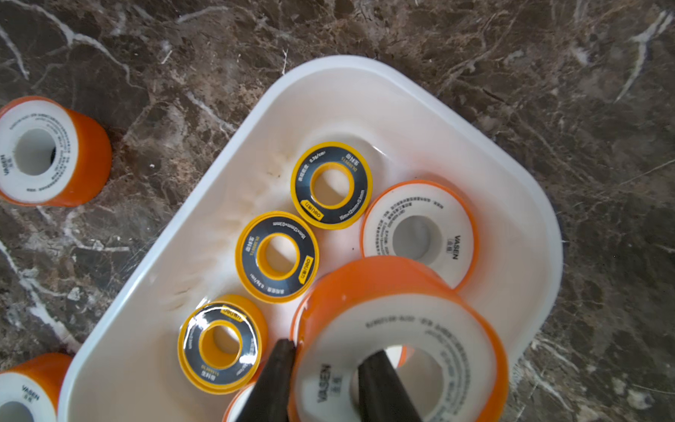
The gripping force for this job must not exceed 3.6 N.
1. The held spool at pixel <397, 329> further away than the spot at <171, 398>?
No
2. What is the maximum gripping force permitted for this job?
The maximum permitted gripping force is 3.6 N.
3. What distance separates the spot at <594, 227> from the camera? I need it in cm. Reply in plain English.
I'd estimate 18.6 cm.
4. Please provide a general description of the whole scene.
A pale tray containing several spools rests on a dark, marble-patterned surface. Dark gripper fingers are at the lower edge of the view, with a large orange and white spool close to the camera. Further orange and white spools lie outside the tray on the left.
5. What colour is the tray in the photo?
The tray is white.
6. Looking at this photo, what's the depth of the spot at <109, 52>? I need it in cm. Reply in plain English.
It's roughly 19.1 cm from the lens.
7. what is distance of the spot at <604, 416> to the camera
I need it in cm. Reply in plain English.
Somewhere near 18.2 cm.
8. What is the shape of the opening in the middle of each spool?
Round.
